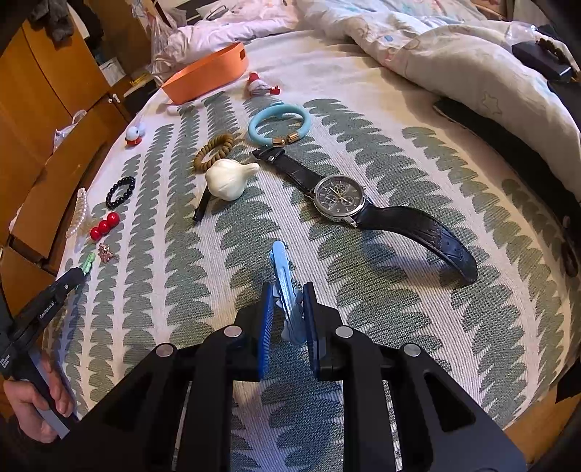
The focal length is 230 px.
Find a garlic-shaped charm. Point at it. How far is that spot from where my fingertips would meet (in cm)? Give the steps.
Where the fingertips would meet: at (288, 295), depth ≈ 12.9 cm
Garlic-shaped charm: at (227, 177), depth ≈ 15.6 cm
Ahead = object depth − fingertip depth = 15.6 − 12.9 = 2.7 cm
Right of the fingertips ≈ -4.4 cm
Down from the fingertips ≈ -7.7 cm
Straight-line distance = √(ahead² + right² + down²) = √(2.7² + (-4.4)² + (-7.7)²) = 9.3 cm
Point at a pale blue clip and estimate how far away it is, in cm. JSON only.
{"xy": [289, 298], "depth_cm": 10.8}
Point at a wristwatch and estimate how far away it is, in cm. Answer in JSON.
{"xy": [340, 199], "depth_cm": 15.6}
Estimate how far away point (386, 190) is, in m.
0.157
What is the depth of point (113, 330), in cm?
15.5
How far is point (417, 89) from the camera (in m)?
0.235
